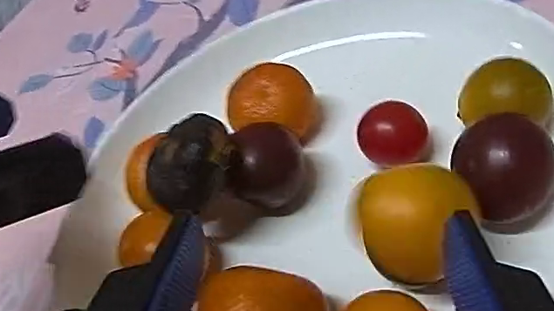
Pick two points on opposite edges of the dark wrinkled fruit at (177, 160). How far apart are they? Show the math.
Real span ≈ 3.0 cm
Opposite edges: (151, 155), (225, 171)
Span in the image = √((225 − 151)² + (171 − 155)²) = 76 px
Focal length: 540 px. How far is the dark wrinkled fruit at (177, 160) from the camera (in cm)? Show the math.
Depth = focal length × real span ÷ span in the image = 540 × 3.0 ÷ 76 = 21.3 cm
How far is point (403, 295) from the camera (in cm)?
15.6
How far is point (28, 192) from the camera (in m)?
0.116
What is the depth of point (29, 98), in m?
0.415
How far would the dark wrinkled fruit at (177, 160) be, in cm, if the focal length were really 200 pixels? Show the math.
Depth = focal length × real span ÷ span in the image = 200 × 3.0 ÷ 76 = 7.9 cm
